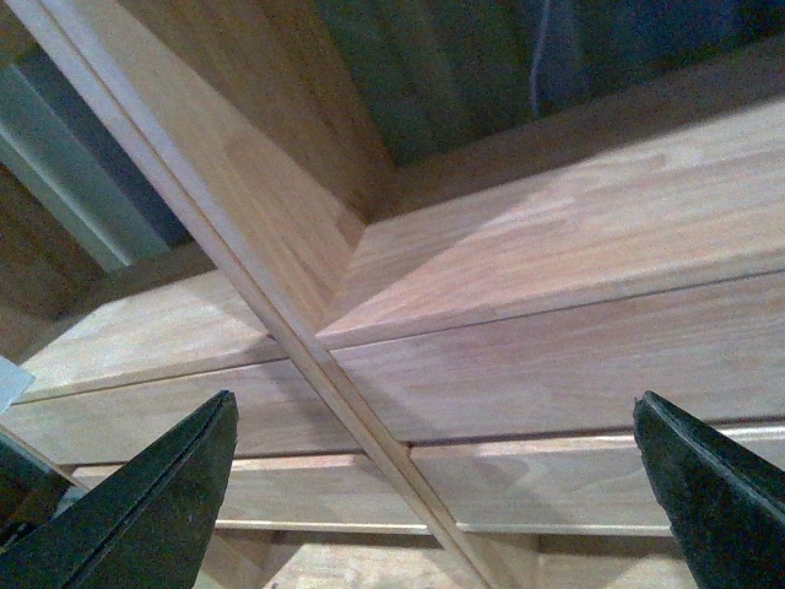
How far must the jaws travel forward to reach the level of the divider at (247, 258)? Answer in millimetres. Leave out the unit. 248
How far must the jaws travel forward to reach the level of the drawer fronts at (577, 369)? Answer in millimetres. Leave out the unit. 202
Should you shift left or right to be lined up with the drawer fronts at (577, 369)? right
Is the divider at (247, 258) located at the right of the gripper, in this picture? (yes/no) No
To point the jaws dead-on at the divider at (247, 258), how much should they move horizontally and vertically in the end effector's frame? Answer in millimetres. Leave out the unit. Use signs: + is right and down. (-115, 82)
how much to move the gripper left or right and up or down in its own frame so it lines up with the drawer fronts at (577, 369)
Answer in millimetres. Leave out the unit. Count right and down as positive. (124, 148)
